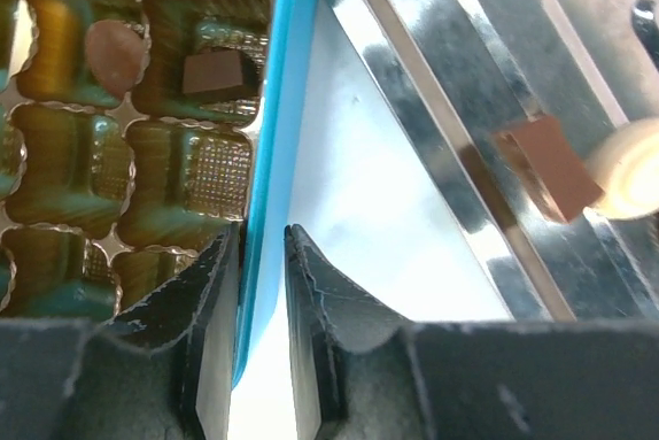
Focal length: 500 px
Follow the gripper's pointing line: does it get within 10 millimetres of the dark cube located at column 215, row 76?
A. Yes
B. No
B
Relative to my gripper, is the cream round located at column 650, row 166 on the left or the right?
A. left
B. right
B
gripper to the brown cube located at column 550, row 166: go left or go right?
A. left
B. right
B
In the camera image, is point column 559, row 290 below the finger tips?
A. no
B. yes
B
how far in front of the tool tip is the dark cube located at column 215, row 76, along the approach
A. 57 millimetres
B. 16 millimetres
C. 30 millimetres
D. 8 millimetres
A
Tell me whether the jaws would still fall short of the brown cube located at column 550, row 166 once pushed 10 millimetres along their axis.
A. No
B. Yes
B
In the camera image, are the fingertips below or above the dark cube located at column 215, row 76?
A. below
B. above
A
